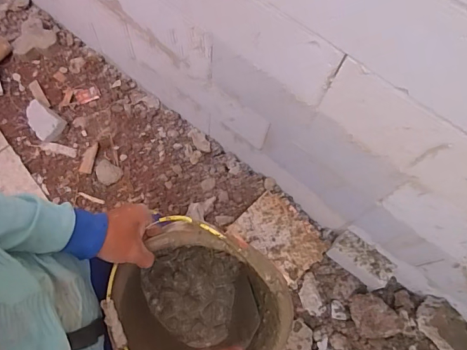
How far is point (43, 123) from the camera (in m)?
1.52
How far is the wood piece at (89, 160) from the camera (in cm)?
152.4
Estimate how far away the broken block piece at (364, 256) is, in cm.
130.4
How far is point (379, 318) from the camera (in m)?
1.18
